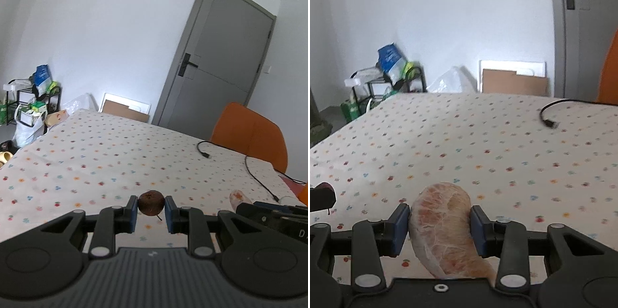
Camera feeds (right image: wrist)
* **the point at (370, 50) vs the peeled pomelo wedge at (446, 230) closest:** peeled pomelo wedge at (446, 230)
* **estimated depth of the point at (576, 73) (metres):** 1.429
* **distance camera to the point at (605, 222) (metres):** 0.199
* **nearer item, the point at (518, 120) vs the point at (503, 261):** point at (503, 261)
